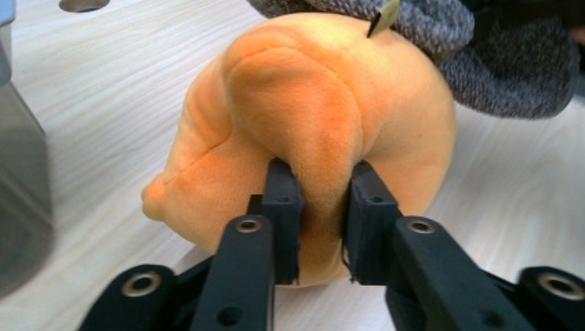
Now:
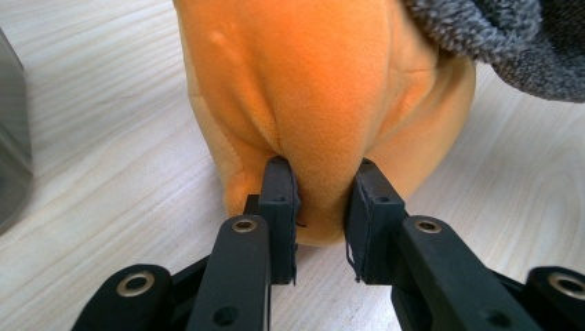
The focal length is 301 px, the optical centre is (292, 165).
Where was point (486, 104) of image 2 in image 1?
[465, 123]
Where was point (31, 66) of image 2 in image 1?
[51, 130]
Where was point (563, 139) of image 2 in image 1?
[543, 151]
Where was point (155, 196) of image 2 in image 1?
[157, 238]
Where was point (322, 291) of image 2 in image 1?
[309, 316]
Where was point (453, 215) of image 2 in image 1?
hidden
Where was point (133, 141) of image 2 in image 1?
[137, 189]
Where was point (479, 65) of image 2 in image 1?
hidden
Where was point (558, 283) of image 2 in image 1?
on the gripper
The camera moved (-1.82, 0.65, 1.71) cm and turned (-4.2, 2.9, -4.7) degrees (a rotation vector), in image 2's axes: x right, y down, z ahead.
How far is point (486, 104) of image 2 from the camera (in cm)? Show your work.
Same point in image 1: (465, 123)
Lens distortion: small
Corrected for the turn = (465, 123) rotated by (4.2, -2.9, 4.7) degrees = (451, 115)
Parallax in x = 451 - 486 = -35 px
Pixels from centre = 451 - 292 = 159 px
Depth = (focal length * move right - pixels from centre * move ahead) / parallax = (301 * (-1.82) - 159 * 1.71) / (-35) = (-547.82 - 271.89) / (-35) = -819.71 / (-35) = 23.4 cm
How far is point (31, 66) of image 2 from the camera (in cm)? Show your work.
Same point in image 1: (51, 130)
Lens distortion: small
Corrected for the turn = (51, 130) rotated by (4.2, -2.9, 4.7) degrees = (26, 84)
Parallax in y = 84 - 66 = 18 px
Pixels from centre = 84 - 165 = -81 px
Depth = (focal length * move down - pixels from centre * move ahead) / parallax = (301 * 0.65 - (-81) * 1.71) / 18 = (195.65 - (-138.51)) / 18 = 334.16 / 18 = 18.6 cm
